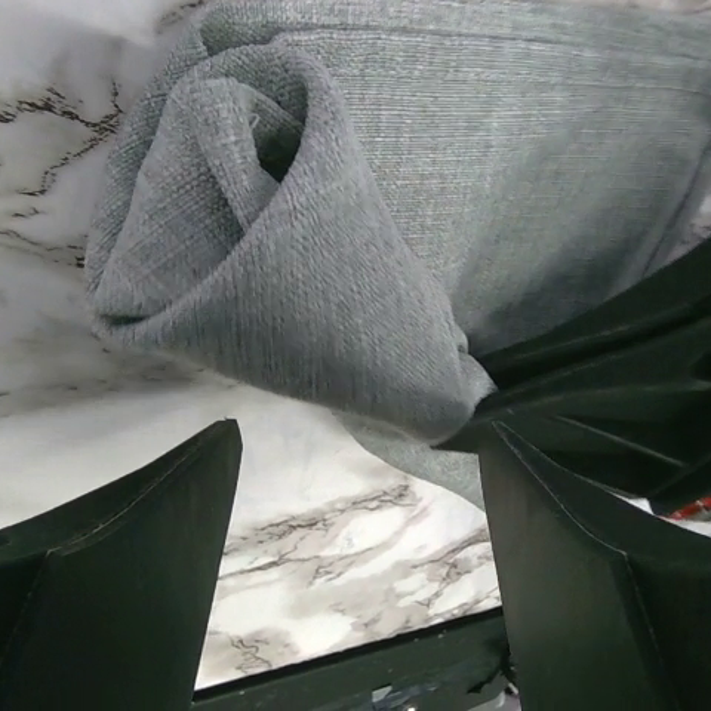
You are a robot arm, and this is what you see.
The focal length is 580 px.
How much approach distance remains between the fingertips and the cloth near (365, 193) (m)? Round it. 0.02
